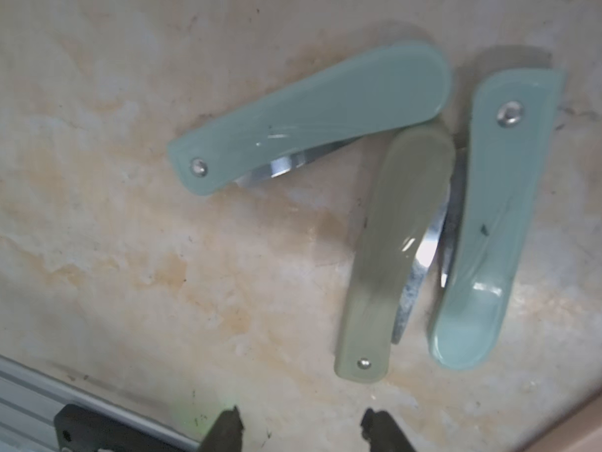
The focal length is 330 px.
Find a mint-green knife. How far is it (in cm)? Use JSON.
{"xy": [387, 89], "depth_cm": 9.9}
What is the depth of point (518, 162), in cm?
9.7
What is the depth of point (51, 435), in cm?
24.0
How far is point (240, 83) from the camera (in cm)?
11.7
